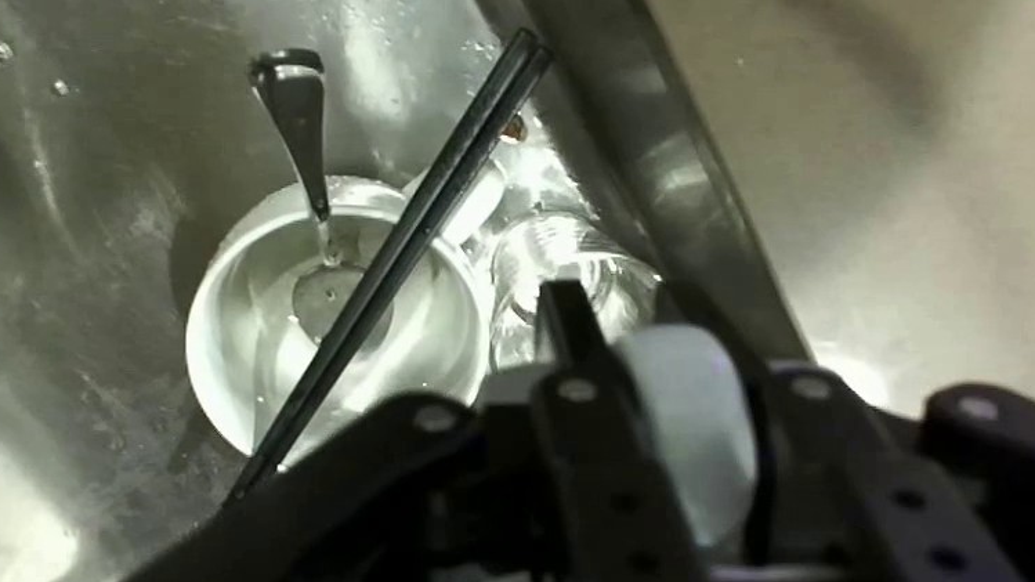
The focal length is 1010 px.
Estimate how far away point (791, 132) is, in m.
0.242
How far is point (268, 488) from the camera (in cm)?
10.8
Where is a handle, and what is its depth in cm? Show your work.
Pixel: (694, 432)
Edges: (661, 323), (743, 529)
Size in pixels = sqrt((743 - 661)**2 + (529 - 323)**2) = 222 px
Actual size ~ 3.1 cm
Distance = focal length * actual size / size in pixels = 1010 * 3.1 / 222 = 14.1 cm
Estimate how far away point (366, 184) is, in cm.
38.2
